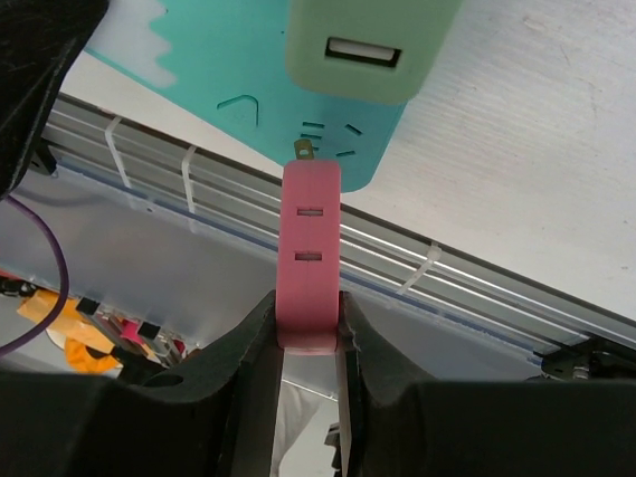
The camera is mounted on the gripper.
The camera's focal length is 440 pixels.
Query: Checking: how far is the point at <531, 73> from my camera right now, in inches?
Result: About 5.9 inches from the camera.
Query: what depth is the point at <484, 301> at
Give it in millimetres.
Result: Somewhere near 298 millimetres.
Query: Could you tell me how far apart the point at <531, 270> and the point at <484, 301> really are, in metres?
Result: roughly 0.058 metres
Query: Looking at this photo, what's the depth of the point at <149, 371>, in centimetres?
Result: The depth is 96.3 centimetres.
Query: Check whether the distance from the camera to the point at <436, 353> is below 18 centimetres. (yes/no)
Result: No.
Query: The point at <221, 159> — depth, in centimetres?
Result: I'd say 26.6 centimetres.
